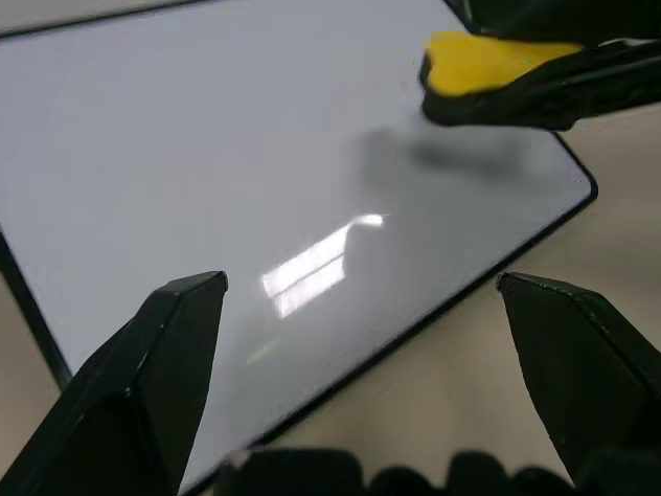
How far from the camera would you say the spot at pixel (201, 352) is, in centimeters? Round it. The spot at pixel (201, 352) appears at a camera distance of 8 cm.
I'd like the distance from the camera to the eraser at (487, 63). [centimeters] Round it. Seen from the camera, the eraser at (487, 63) lies at a depth of 15 cm.
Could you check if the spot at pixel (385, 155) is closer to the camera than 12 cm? No
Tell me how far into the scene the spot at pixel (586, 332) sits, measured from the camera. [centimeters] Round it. Looking through the camera, the spot at pixel (586, 332) is about 7 cm away.
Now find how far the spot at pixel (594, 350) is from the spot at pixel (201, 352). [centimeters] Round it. The spot at pixel (201, 352) and the spot at pixel (594, 350) sit about 7 cm from each other.
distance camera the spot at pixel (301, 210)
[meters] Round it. Relative to the camera, the spot at pixel (301, 210) sits at a depth of 0.17 m.
